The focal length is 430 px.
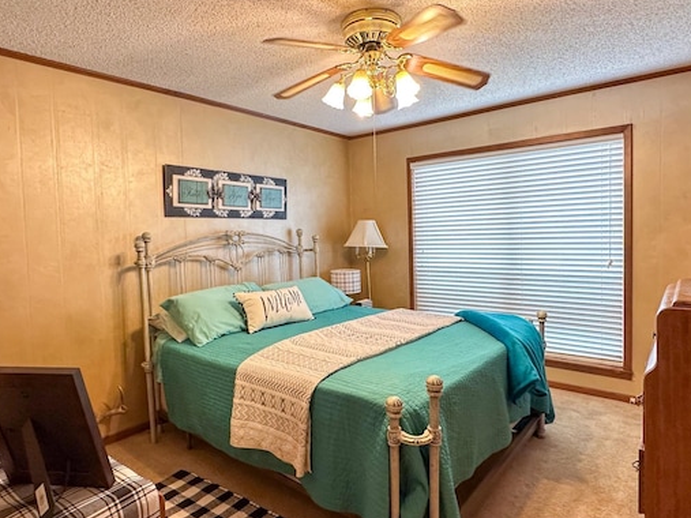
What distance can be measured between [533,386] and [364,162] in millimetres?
3119

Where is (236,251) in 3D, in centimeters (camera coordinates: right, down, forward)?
(-96, -7, 375)

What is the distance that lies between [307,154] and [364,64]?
2.26 m

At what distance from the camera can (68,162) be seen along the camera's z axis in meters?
2.73

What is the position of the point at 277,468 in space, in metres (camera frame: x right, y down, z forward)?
(-0.33, 1.01, 2.08)

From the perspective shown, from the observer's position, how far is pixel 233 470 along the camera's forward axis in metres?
2.57

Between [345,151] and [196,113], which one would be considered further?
[345,151]

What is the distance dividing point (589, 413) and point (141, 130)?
12.9 feet

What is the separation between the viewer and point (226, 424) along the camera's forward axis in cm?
229

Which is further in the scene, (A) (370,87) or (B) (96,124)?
(B) (96,124)

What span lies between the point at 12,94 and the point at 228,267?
6.10 feet

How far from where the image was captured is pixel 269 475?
2.34 m

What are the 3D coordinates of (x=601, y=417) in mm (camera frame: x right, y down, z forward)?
(1868, 1157, 3172)

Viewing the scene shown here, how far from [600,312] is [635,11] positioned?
7.31 feet

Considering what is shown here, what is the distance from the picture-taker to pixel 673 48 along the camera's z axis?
2.69 meters

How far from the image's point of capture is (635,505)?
2.21 m

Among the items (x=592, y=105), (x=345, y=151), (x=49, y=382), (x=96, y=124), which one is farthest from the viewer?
(x=345, y=151)

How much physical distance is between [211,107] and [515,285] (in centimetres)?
308

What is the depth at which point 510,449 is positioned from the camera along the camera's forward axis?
2.47m

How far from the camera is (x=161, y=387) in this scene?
301cm

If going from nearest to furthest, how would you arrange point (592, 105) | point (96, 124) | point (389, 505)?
point (389, 505) < point (96, 124) < point (592, 105)

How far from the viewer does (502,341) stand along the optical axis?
2.55m

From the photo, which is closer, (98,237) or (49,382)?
(49,382)
